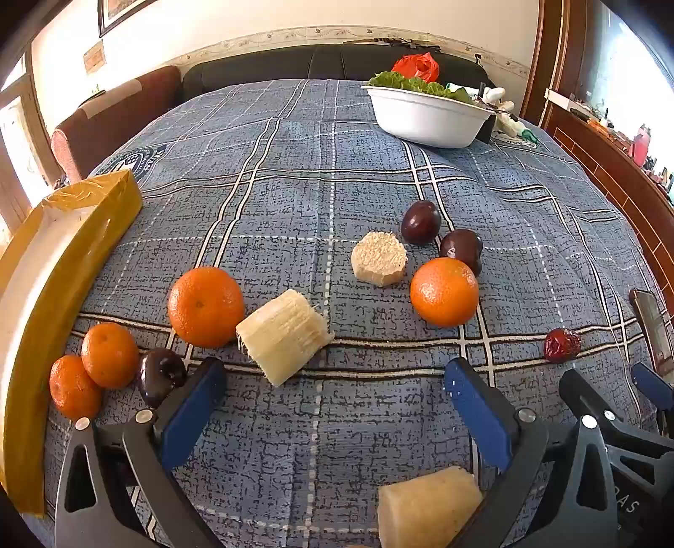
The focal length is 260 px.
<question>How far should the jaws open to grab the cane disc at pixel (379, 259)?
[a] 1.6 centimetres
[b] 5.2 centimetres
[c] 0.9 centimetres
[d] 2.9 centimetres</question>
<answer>[d]</answer>
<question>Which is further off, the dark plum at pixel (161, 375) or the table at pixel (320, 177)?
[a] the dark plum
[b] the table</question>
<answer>[b]</answer>
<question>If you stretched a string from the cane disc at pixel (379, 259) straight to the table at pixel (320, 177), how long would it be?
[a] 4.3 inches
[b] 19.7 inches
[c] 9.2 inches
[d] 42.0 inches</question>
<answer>[a]</answer>
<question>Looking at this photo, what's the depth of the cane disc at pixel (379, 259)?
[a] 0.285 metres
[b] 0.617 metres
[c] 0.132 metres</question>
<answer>[c]</answer>
